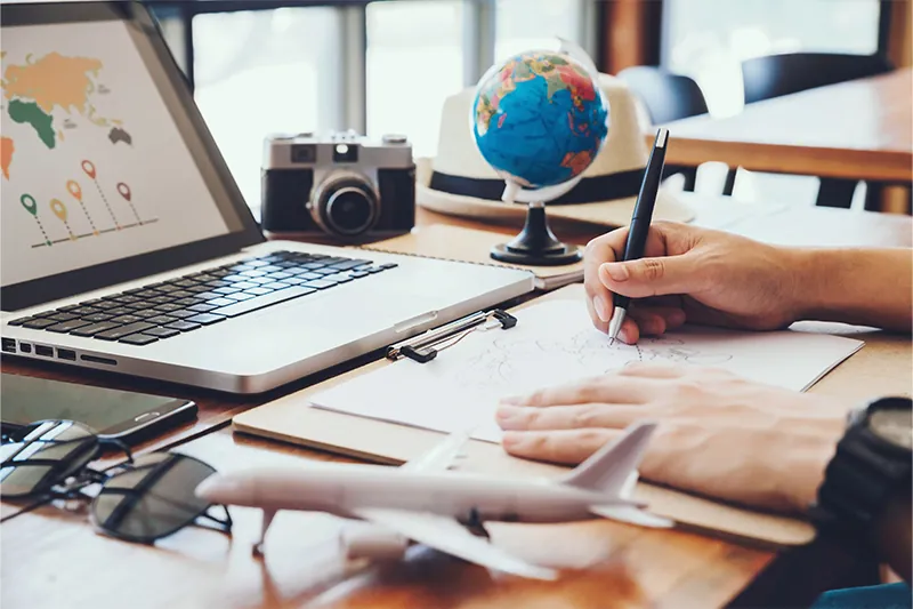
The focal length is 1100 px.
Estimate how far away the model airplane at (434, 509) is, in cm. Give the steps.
Opposite edges: (195, 492), (646, 447)
Physical size ~ 22.2 cm
Size in the image = sqrt((646 - 195)**2 + (492 - 447)**2) = 453 px
Distance = focal length * physical size / size in the image = 1100 * 22.2 / 453 = 53.9 cm
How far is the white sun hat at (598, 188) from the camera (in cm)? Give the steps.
Opposite edges: (418, 205), (688, 207)
Physical size ~ 36.8 cm
Size in the image = sqrt((688 - 418)**2 + (207 - 205)**2) = 270 px
Distance = focal length * physical size / size in the image = 1100 * 36.8 / 270 = 149.9 cm
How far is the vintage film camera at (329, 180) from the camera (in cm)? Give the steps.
Opposite edges: (261, 186), (415, 186)
Physical size ~ 18.5 cm
Size in the image = 415 - 261 = 154 px
Distance = focal length * physical size / size in the image = 1100 * 18.5 / 154 = 132.1 cm
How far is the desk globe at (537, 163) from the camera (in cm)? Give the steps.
Opposite edges: (544, 50), (529, 264)
Physical size ~ 23.0 cm
Size in the image = sqrt((544 - 529)**2 + (264 - 50)**2) = 215 px
Distance = focal length * physical size / size in the image = 1100 * 23.0 / 215 = 117.7 cm
